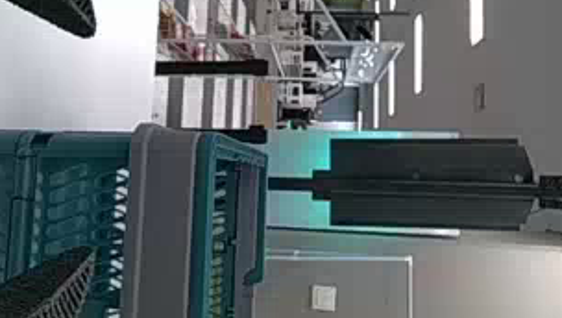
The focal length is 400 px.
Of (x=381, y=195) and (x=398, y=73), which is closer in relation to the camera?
(x=381, y=195)

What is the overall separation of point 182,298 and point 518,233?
280.4cm

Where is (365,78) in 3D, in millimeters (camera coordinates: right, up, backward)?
(469, 455, -2268)

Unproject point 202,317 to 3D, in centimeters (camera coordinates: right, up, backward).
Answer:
(-5.4, -10.8, -27.4)

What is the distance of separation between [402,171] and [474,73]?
320.3cm

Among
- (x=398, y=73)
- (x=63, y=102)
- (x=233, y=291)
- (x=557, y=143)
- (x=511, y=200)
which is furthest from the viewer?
(x=398, y=73)

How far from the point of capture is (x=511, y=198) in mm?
1459

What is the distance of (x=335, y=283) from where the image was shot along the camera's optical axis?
225.6 cm

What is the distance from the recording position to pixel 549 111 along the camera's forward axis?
2.970 m

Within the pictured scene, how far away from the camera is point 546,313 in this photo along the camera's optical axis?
83.99 inches

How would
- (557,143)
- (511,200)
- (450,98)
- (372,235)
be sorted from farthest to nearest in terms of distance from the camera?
(450,98) > (557,143) > (372,235) > (511,200)

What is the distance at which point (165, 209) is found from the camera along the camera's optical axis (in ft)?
0.897

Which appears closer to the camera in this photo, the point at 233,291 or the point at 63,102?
the point at 63,102

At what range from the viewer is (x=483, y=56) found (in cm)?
400.6

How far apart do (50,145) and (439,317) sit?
2.292m

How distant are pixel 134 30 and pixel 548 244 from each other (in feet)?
7.842

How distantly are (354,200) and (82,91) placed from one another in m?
1.169

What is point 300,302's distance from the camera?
89.31 inches

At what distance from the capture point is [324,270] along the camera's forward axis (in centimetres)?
226.6

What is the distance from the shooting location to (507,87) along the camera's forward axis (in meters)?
3.544

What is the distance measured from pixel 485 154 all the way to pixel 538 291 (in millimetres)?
1072

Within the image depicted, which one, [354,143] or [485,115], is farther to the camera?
[485,115]

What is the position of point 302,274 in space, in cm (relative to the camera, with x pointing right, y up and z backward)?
(11.4, -64.3, -227.6)
